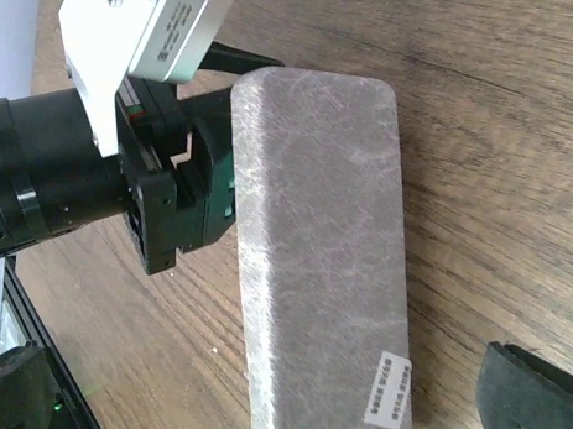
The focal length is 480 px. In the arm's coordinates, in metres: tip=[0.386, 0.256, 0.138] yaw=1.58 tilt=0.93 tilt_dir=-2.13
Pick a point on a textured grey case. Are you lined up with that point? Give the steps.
Textured grey case: at (321, 218)
Spot straight below the gripper: (514, 296)
Gap right in the picture ≈ -0.035 m
Gap up in the picture ≈ 0.028 m
Picture right, in the arm's axes = (cos(yaw), sin(yaw)) = (cos(1.58), sin(1.58)) = (-0.009, 1.000)
Picture up, in the arm's axes = (-sin(yaw), cos(yaw)) = (-1.000, -0.009)
Move = gap right × picture right + gap up × picture up = -0.035 × (-0.009, 1.000) + 0.028 × (-1.000, -0.009) = (-0.028, -0.035) m
Target = tip + move = (0.386, 0.256) + (-0.028, -0.035) = (0.358, 0.221) m
Length of the move = √((-0.028)² + (-0.035)²) = 0.045 m
Lined up (within 0.02 m)? 0.045 ≥ 0.02, so no
